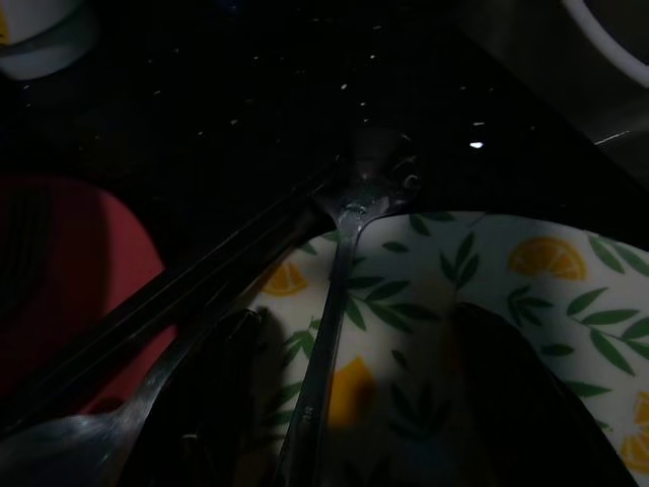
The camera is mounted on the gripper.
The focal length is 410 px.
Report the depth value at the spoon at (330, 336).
11.7 centimetres.
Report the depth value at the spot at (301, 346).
11.6 centimetres.
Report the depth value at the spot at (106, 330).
10.6 centimetres.
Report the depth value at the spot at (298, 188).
14.4 centimetres.
